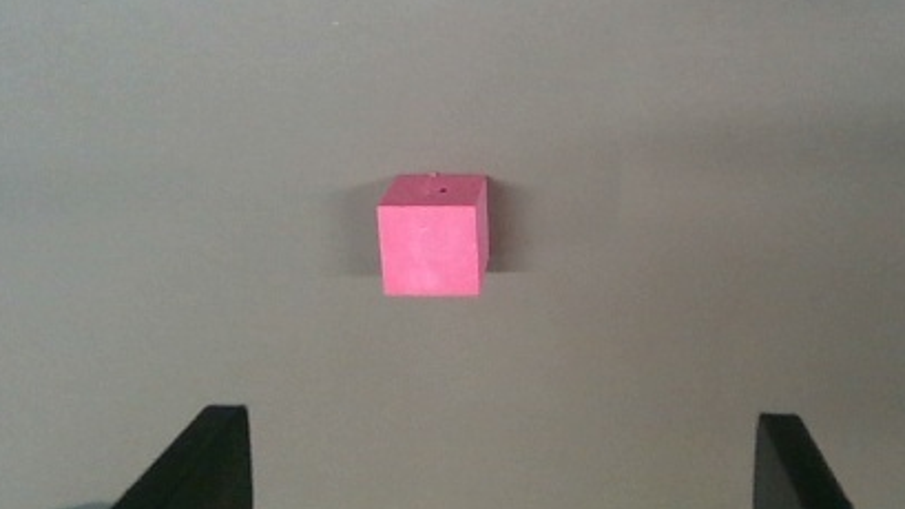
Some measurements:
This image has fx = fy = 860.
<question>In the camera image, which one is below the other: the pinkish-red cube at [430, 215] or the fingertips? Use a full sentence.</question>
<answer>In the camera image, the fingertips are below the pinkish-red cube at [430, 215].</answer>
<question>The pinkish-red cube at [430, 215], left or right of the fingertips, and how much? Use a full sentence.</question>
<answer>Centering the tool tip on the pinkish-red cube at [430, 215] calls for a sideways translation of 67mm to the left.</answer>
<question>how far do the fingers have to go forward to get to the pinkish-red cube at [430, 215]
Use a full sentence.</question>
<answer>The axial distance from the jaws to the pinkish-red cube at [430, 215] is 350mm.</answer>
